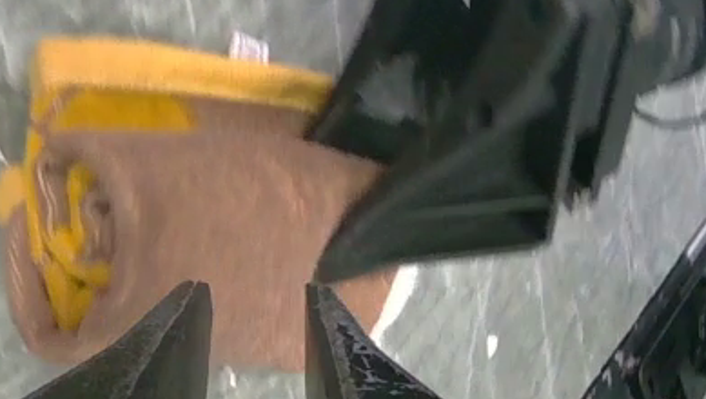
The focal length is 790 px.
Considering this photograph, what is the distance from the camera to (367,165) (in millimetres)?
253

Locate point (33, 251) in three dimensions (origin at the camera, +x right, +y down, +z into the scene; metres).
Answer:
(-0.092, 0.015, 0.218)

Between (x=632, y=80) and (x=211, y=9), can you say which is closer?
(x=632, y=80)

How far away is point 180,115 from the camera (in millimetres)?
236

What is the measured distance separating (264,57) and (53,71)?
9.9cm

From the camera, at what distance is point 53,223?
21.4 centimetres

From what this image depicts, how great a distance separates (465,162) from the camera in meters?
0.23

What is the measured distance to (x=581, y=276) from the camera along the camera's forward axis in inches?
18.02

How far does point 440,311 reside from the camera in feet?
1.21

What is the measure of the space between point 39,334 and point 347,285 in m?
0.10

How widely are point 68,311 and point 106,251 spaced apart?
22mm

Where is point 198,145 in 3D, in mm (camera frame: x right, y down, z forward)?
(-45, -15, 222)

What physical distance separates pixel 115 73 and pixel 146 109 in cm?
1.4

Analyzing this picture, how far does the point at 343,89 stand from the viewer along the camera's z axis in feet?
0.83

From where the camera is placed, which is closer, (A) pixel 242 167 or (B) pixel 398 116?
(A) pixel 242 167

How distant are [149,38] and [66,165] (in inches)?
2.78

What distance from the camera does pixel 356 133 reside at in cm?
25.9

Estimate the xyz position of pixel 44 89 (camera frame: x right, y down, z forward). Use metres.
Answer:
(-0.091, -0.032, 0.222)

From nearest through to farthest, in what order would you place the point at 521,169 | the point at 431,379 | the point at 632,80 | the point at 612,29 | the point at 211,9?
the point at 612,29 → the point at 632,80 → the point at 521,169 → the point at 211,9 → the point at 431,379

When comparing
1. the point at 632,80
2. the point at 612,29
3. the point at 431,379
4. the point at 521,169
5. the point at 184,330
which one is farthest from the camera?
the point at 431,379

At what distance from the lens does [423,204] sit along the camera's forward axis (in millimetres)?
240

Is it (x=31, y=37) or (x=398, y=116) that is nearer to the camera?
(x=31, y=37)

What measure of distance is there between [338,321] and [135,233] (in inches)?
4.24
